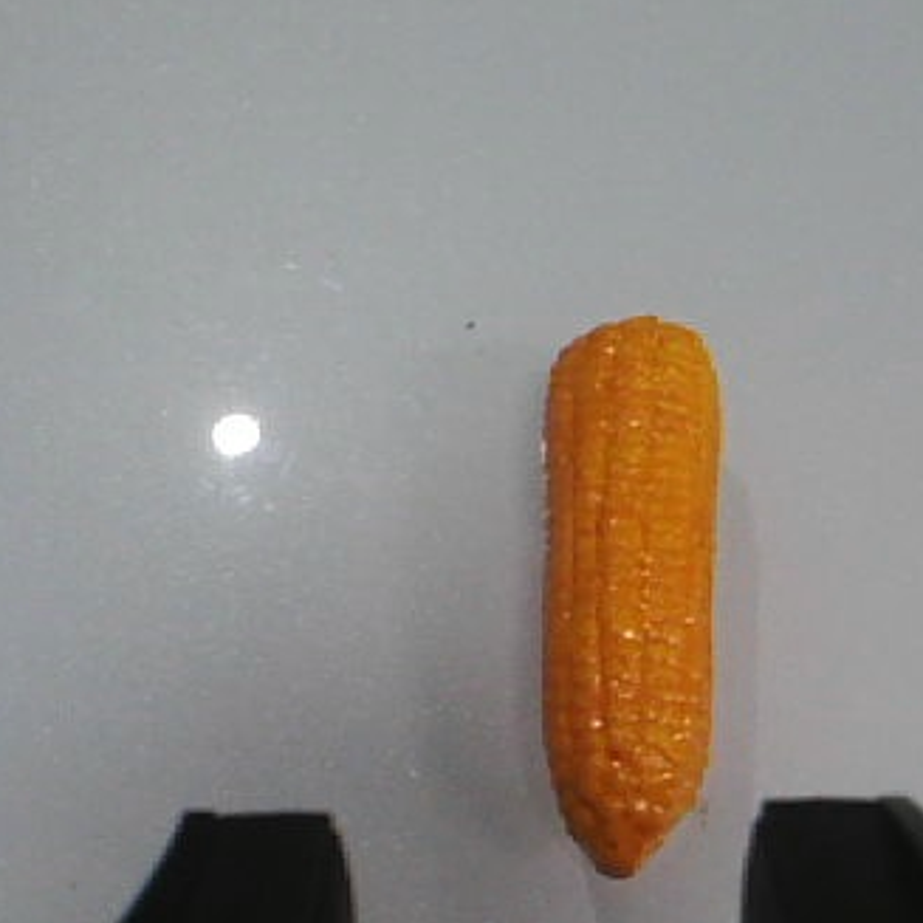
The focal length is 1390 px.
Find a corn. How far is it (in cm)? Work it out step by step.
Position in the image: (630, 393)
Endpoints: (626, 876), (633, 320)
Span in the image = √((633 − 626)² + (876 − 320)²) = 556 px
Actual span ≈ 13.4 cm
Depth = focal length × actual span ÷ span in the image = 1390 × 13.4 ÷ 556 = 33.5 cm
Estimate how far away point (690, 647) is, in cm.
30.7
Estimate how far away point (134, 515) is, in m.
0.365
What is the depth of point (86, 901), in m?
0.322
